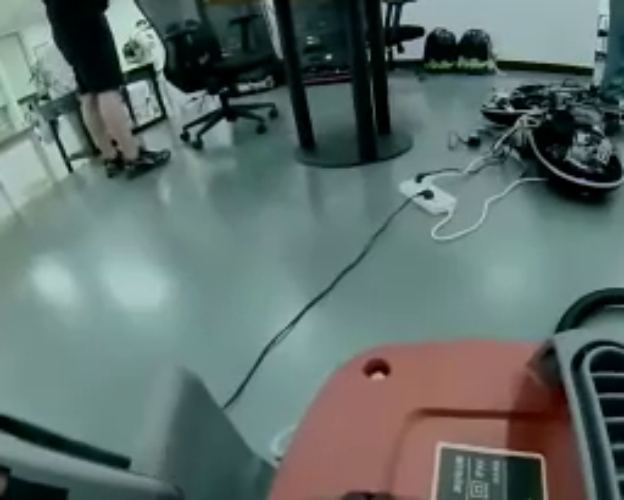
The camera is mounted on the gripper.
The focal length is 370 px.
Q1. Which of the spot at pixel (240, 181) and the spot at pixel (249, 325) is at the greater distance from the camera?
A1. The spot at pixel (240, 181).

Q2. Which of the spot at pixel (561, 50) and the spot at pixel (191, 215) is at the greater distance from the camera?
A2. The spot at pixel (561, 50).

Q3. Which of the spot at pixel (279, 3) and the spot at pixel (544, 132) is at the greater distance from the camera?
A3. The spot at pixel (279, 3).

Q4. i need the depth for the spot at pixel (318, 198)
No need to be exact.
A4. Approximately 1.3 meters.

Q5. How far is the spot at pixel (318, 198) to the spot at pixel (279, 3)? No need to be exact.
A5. Approximately 0.9 meters.

